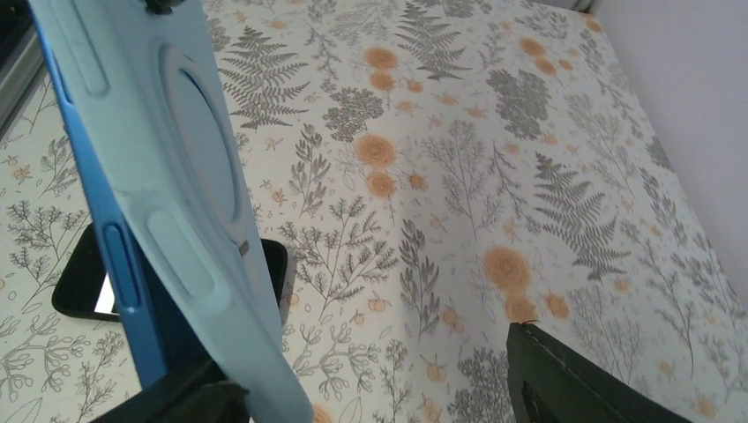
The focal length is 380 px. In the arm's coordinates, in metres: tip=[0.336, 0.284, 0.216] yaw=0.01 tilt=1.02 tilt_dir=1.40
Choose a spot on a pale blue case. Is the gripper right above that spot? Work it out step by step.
Pale blue case: pixel (136, 62)
Spot straight below the gripper: (309, 412)
Gap right in the picture ≈ -0.060 m
Gap up in the picture ≈ 0.042 m
Picture right, in the arm's axes = (cos(yaw), sin(yaw)) = (cos(0.01), sin(0.01)) = (1.000, 0.010)
Picture up, in the arm's axes = (-sin(yaw), cos(yaw)) = (-0.010, 1.000)
Move = gap right * picture right + gap up * picture up = -0.060 * (1.000, 0.010) + 0.042 * (-0.010, 1.000) = (-0.060, 0.041) m
Goal = tip + move = (0.336, 0.284) + (-0.060, 0.041) = (0.276, 0.325) m
Distance to move = sqrt((-0.060)^2 + 0.041^2) = 0.073 m
Lined up (within 0.02 m)? 0.073 >= 0.02, so no
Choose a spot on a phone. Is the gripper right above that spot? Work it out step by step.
Phone: pixel (84, 293)
Spot straight below the gripper: (309, 412)
Gap right in the picture ≈ -0.163 m
Gap up in the picture ≈ 0.069 m
Picture right, in the arm's axes = (cos(yaw), sin(yaw)) = (cos(0.01), sin(0.01)) = (1.000, 0.010)
Picture up, in the arm's axes = (-sin(yaw), cos(yaw)) = (-0.010, 1.000)
Move = gap right * picture right + gap up * picture up = -0.163 * (1.000, 0.010) + 0.069 * (-0.010, 1.000) = (-0.164, 0.067) m
Goal = tip + move = (0.336, 0.284) + (-0.164, 0.067) = (0.172, 0.351) m
Distance to move = sqrt((-0.164)^2 + 0.067^2) = 0.177 m
Lined up (within 0.02 m)? 0.177 >= 0.02, so no
